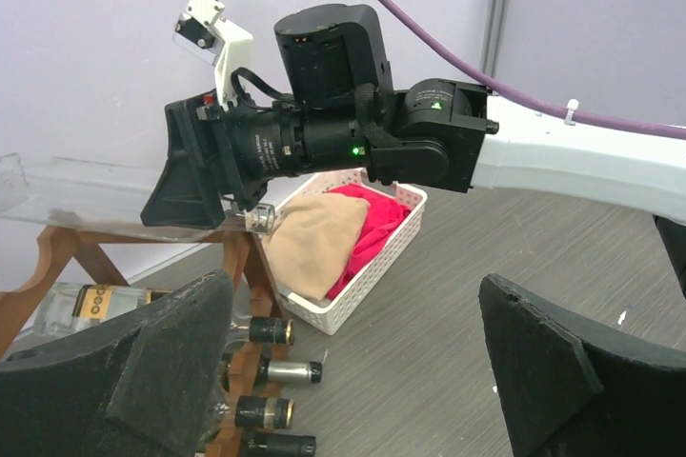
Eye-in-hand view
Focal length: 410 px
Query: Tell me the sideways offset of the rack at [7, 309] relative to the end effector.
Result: Left: 33.2 centimeters.
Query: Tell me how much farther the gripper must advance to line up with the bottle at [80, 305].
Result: 14.5 centimeters.
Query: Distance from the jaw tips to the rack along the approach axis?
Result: 10.7 centimeters.
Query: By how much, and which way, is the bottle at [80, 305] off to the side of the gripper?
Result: Left: 30.9 centimeters.
